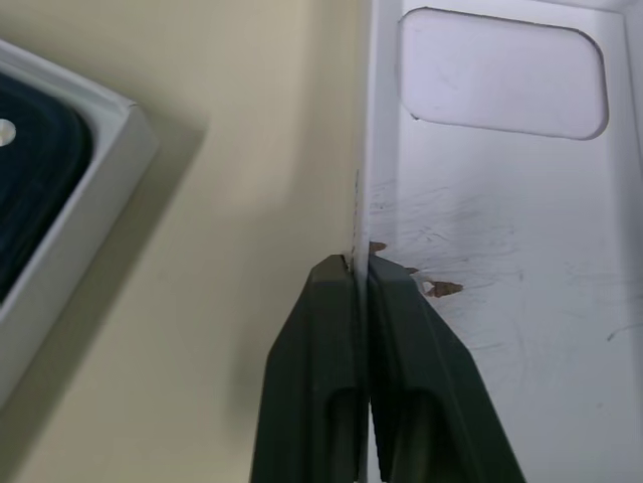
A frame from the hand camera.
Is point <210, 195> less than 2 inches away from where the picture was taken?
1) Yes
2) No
2

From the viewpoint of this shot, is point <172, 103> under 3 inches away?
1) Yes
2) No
2

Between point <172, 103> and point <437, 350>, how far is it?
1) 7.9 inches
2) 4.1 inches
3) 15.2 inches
2

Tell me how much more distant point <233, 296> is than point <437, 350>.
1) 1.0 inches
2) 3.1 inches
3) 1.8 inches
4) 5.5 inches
3

